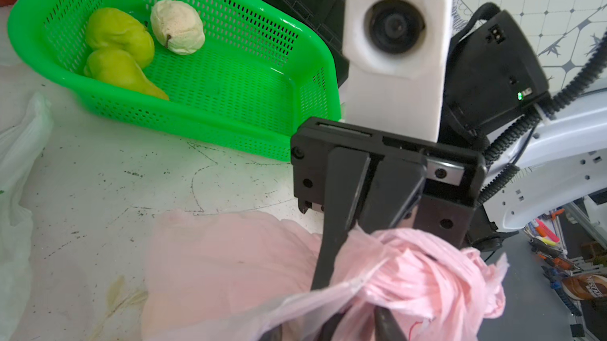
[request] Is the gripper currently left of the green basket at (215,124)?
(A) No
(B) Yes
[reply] (A) No
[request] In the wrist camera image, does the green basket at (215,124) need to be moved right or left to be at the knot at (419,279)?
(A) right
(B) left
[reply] (A) right
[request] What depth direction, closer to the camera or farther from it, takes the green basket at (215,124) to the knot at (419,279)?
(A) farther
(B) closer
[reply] (B) closer
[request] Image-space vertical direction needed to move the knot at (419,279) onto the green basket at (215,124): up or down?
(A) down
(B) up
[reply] (B) up
